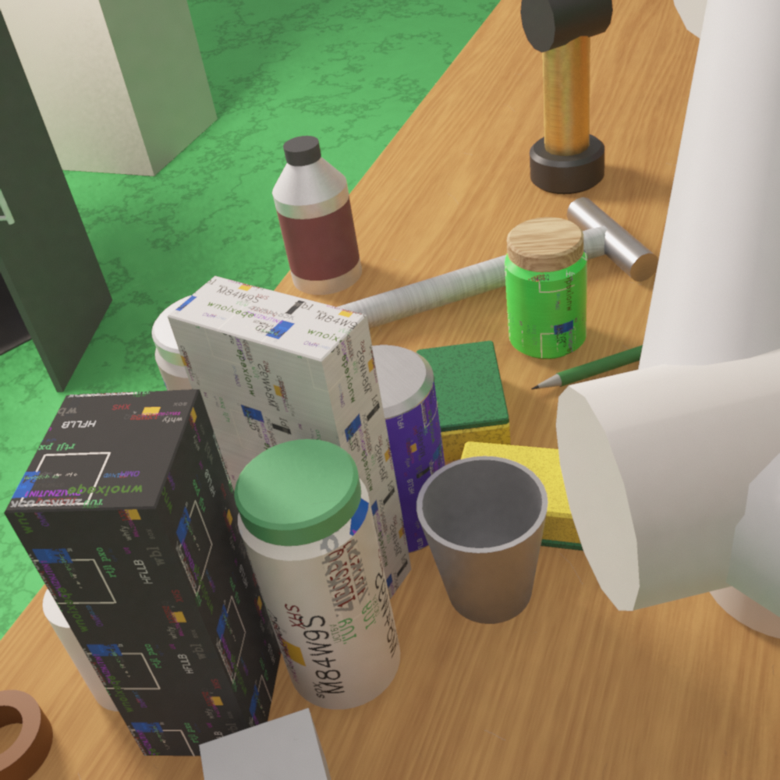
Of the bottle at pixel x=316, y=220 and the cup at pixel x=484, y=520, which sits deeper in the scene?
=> The bottle, I'd say.
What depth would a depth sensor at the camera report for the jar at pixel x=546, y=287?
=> The jar at pixel x=546, y=287 sits about 0.668 metres away.
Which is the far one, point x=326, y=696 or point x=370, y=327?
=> Point x=370, y=327 is farther.
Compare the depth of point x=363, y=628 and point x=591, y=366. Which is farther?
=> That would be point x=591, y=366.
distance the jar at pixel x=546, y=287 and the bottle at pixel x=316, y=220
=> Around 0.217 metres, point to point.
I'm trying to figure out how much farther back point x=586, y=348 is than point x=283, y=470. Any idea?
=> That's about 0.281 metres.
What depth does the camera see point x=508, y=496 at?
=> The depth is 0.543 metres.
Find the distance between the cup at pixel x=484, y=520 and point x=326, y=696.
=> 0.139 metres or so.
